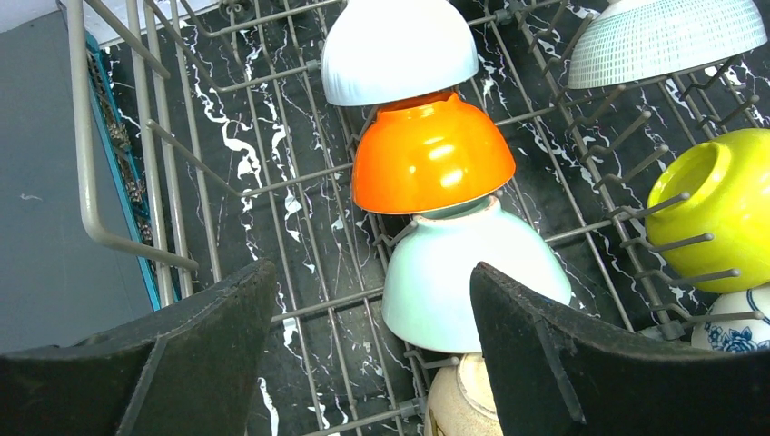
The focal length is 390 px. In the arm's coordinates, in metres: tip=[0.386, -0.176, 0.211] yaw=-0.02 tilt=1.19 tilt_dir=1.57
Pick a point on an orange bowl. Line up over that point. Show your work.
Orange bowl: pixel (434, 159)
Spot straight below the gripper: (378, 301)
Error right in the picture ≈ 0.034 m
Error up in the picture ≈ 0.080 m
Picture right, in the arm's axes = (cos(yaw), sin(yaw)) = (cos(-0.02), sin(-0.02)) = (1.000, -0.020)
Picture up, in the arm's axes = (-sin(yaw), cos(yaw)) = (0.020, 1.000)
Move = error right × picture right + error up × picture up = 0.034 × (1.000, -0.020) + 0.080 × (0.020, 1.000) = (0.036, 0.079) m
Target = tip + move = (0.386, -0.176) + (0.036, 0.079) = (0.422, -0.097) m
Length of the move = √(0.036² + 0.079²) = 0.087 m
Lined up to begin with (within 0.02 m)? 0.087 ≥ 0.02, so no
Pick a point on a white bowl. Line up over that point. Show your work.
White bowl: pixel (399, 49)
Spot straight below the gripper: (378, 301)
Error right in the picture ≈ 0.015 m
Error up in the picture ≈ 0.151 m
Picture right, in the arm's axes = (cos(yaw), sin(yaw)) = (cos(-0.02), sin(-0.02)) = (1.000, -0.020)
Picture up, in the arm's axes = (-sin(yaw), cos(yaw)) = (0.020, 1.000)
Move = error right × picture right + error up × picture up = 0.015 × (1.000, -0.020) + 0.151 × (0.020, 1.000) = (0.018, 0.151) m
Target = tip + move = (0.386, -0.176) + (0.018, 0.151) = (0.404, -0.025) m
Length of the move = √(0.018² + 0.151²) = 0.152 m
Lined up to begin with (within 0.02 m)? 0.152 ≥ 0.02, so no
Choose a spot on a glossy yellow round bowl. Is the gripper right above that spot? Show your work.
Glossy yellow round bowl: pixel (720, 172)
Spot straight below the gripper: (378, 301)
Error right in the picture ≈ 0.205 m
Error up in the picture ≈ 0.071 m
Picture right, in the arm's axes = (cos(yaw), sin(yaw)) = (cos(-0.02), sin(-0.02)) = (1.000, -0.020)
Picture up, in the arm's axes = (-sin(yaw), cos(yaw)) = (0.020, 1.000)
Move = error right × picture right + error up × picture up = 0.205 × (1.000, -0.020) + 0.071 × (0.020, 1.000) = (0.206, 0.067) m
Target = tip + move = (0.386, -0.176) + (0.206, 0.067) = (0.592, -0.109) m
Length of the move = √(0.206² + 0.067²) = 0.217 m
Lined up (within 0.02 m)? 0.217 ≥ 0.02, so no
